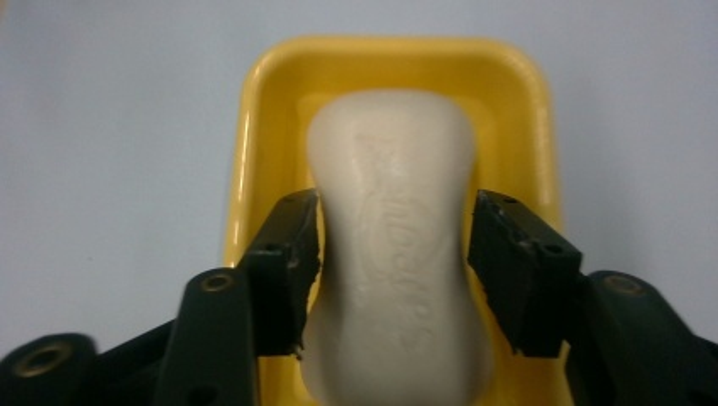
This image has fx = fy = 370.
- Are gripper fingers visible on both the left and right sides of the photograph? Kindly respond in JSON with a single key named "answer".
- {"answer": "yes"}
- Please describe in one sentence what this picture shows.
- A black two-fingered gripper is positioned around a pale bar of soap with embossed lettering, which lies in a yellow tray on a plain, light-coloured surface.
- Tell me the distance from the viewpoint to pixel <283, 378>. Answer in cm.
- approximately 9.6 centimetres
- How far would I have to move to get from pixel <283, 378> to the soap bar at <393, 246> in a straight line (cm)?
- approximately 4.9 centimetres
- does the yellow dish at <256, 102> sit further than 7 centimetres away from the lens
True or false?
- true
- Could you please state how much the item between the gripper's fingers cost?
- The item's price cannot be determined from the photograph.
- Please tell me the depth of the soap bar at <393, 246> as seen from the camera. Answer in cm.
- approximately 7.8 centimetres
